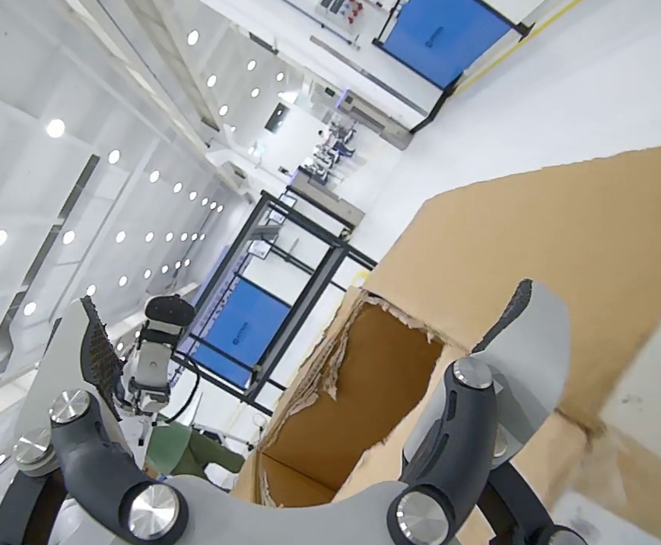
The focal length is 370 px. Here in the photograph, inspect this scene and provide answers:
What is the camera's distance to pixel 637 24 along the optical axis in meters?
1.581

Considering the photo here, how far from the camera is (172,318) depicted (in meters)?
0.431

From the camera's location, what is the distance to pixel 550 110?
1967 millimetres

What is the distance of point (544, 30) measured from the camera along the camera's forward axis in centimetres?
260.2

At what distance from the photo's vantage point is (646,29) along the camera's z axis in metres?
1.507

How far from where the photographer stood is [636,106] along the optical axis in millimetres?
1361

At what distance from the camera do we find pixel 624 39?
162.3cm

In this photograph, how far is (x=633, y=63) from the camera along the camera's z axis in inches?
58.88

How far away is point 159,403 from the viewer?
431 mm
